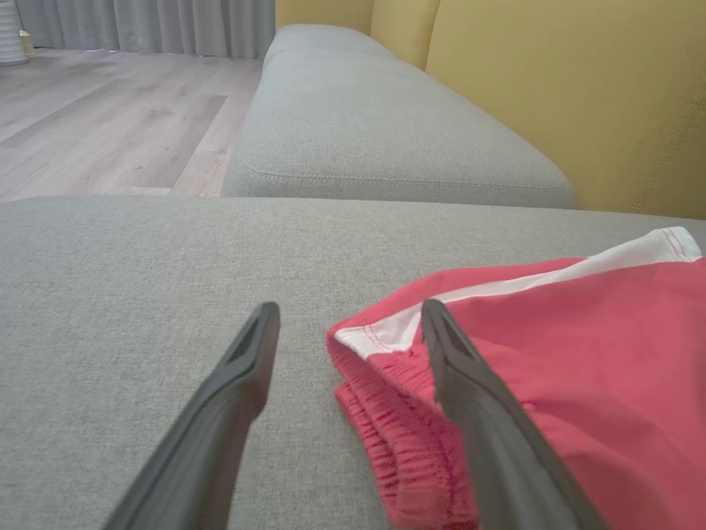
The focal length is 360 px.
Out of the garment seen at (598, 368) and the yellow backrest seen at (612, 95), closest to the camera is the garment.
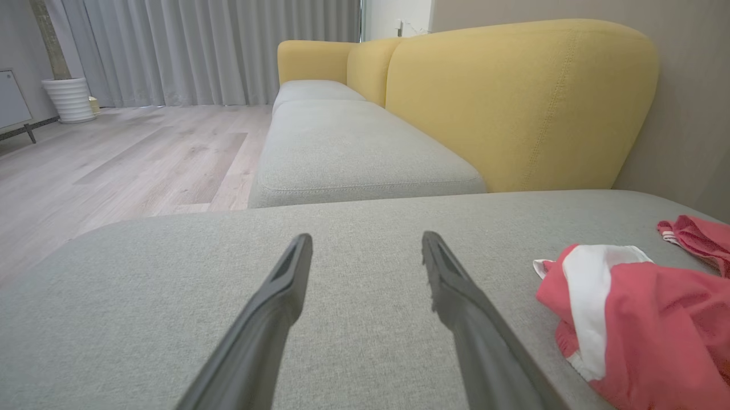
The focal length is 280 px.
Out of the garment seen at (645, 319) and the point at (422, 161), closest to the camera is the garment seen at (645, 319).
